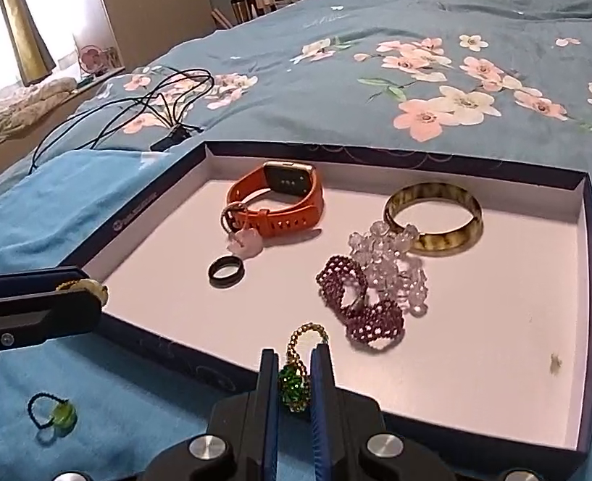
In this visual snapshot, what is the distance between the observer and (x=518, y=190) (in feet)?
0.840

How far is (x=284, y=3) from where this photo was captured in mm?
2291

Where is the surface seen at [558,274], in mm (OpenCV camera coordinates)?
(143, 18, 212)

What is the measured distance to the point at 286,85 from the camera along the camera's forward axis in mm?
658

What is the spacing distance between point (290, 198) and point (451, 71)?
0.454m

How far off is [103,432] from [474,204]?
0.805 ft

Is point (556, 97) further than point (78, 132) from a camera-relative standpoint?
No

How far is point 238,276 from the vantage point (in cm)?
26.1

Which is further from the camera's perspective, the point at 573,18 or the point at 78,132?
the point at 573,18

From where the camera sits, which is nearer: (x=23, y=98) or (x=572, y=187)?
(x=572, y=187)

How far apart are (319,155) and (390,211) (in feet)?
0.242

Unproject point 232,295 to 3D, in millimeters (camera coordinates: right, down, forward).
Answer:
(-36, 32, 252)

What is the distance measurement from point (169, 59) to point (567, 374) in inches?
51.46

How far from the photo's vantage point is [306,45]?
92.6cm

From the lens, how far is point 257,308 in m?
0.239

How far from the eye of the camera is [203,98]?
91.5cm

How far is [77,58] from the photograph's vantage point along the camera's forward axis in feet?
7.690
